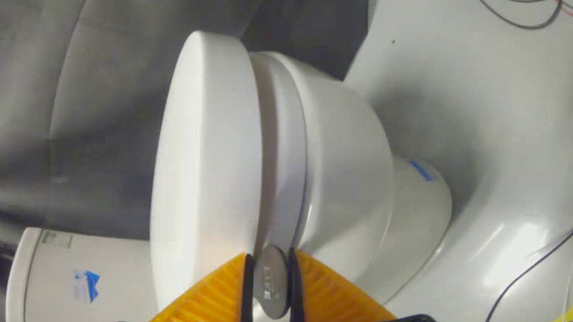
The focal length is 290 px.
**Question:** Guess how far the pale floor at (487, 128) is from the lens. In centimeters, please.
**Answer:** Roughly 34.3 centimeters.

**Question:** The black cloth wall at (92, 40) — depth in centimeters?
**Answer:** Roughly 47.6 centimeters.

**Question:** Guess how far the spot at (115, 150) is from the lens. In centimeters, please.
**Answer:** Roughly 67.9 centimeters.

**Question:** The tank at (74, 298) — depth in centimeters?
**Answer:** Roughly 32.3 centimeters.

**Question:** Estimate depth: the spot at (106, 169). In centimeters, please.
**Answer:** Roughly 70.3 centimeters.

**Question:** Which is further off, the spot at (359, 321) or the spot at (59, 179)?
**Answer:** The spot at (59, 179).

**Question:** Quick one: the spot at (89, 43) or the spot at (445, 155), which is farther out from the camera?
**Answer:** The spot at (89, 43).

